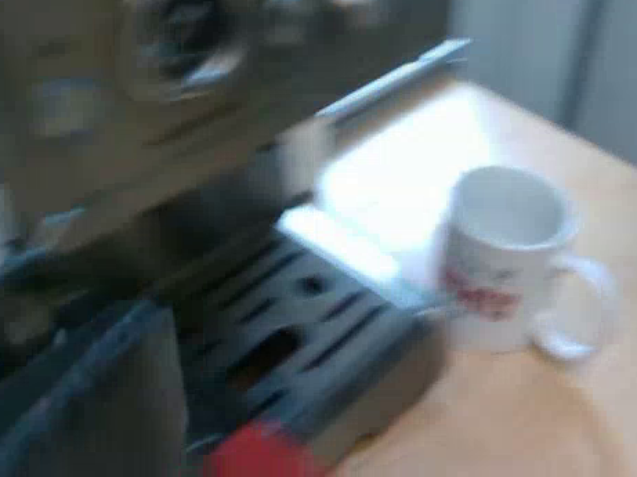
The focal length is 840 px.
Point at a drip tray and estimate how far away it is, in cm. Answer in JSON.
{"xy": [293, 339], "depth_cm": 45.2}
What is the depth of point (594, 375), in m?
0.532
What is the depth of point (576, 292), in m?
0.588
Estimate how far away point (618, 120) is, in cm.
161.8
